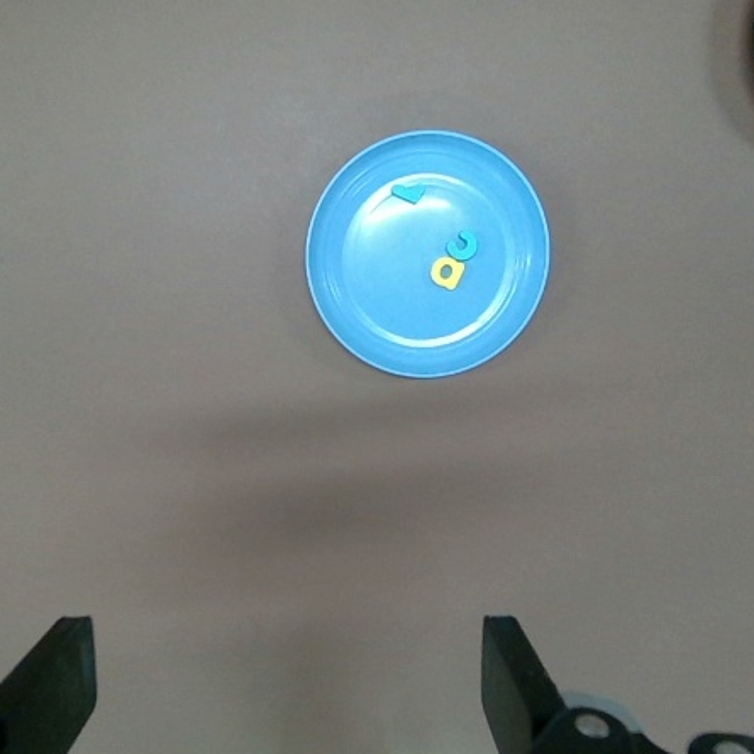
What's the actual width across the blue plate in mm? 195
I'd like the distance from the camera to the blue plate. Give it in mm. 547
